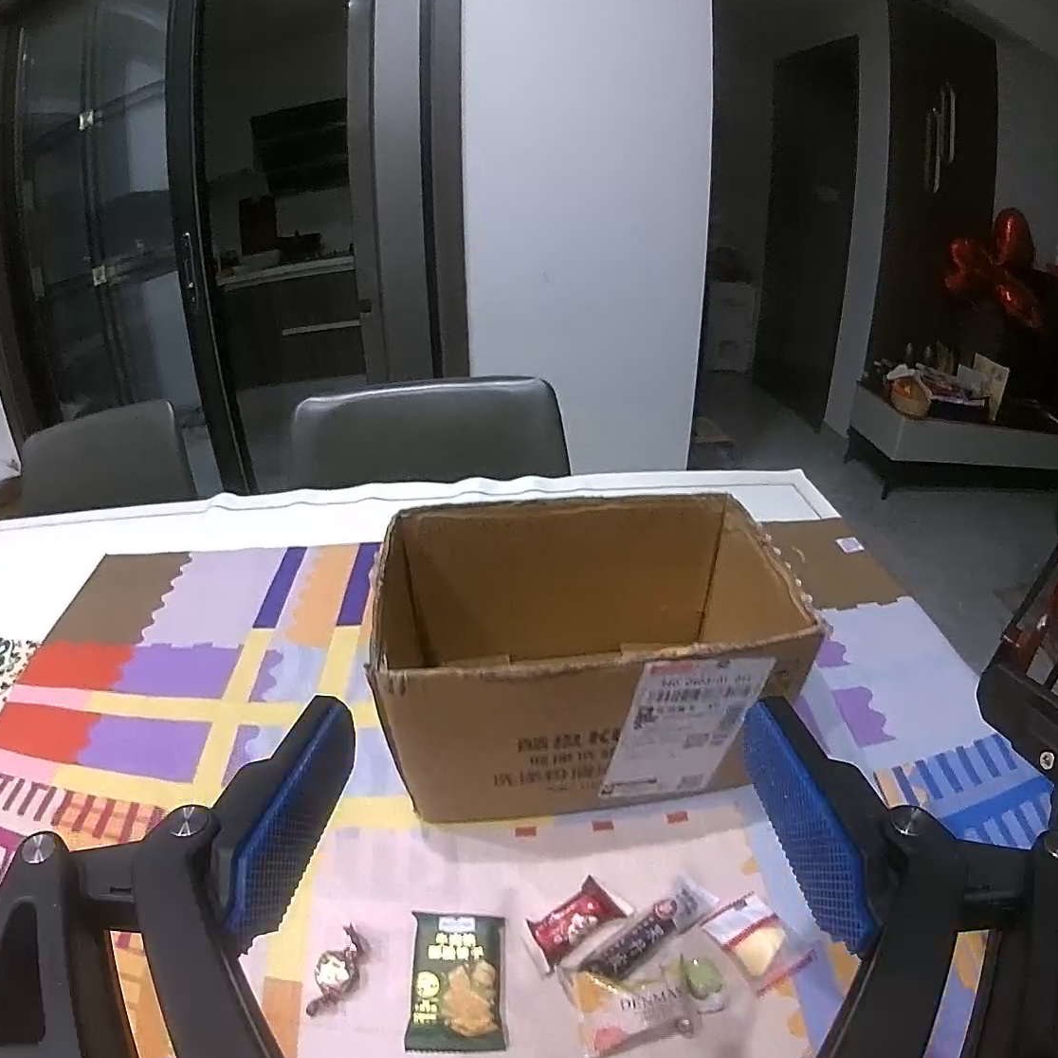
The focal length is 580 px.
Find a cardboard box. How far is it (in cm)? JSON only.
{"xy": [525, 629], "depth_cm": 44.5}
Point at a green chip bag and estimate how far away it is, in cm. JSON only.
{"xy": [457, 949], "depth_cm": 26.7}
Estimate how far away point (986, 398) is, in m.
2.016
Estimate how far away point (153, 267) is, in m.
1.239
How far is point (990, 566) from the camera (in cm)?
181.1
